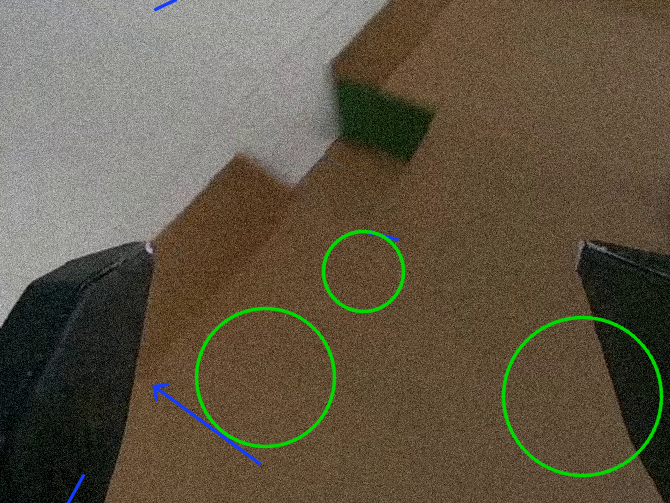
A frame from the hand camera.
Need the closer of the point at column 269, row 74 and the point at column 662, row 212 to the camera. the point at column 662, row 212
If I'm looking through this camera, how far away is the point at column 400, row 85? 0.344 meters
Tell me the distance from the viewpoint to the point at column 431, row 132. 0.316 meters
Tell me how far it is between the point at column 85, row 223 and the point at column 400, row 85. 0.184 meters
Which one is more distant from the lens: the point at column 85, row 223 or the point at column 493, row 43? the point at column 493, row 43
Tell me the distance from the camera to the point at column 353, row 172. 0.307 meters
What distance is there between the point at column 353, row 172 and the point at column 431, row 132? 0.047 meters
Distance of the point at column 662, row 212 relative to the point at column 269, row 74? 0.223 meters
